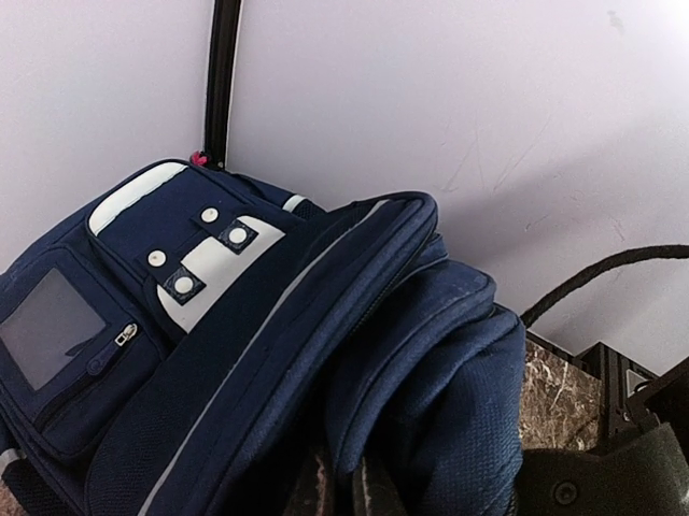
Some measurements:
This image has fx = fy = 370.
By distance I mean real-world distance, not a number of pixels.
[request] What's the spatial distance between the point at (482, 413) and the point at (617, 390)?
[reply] about 512 mm
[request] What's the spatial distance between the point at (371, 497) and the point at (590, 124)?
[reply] about 445 mm
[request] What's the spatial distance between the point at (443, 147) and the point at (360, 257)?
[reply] about 395 mm
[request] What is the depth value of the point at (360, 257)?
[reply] about 107 mm
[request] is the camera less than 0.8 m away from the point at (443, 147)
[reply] yes
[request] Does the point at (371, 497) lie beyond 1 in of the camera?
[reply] yes
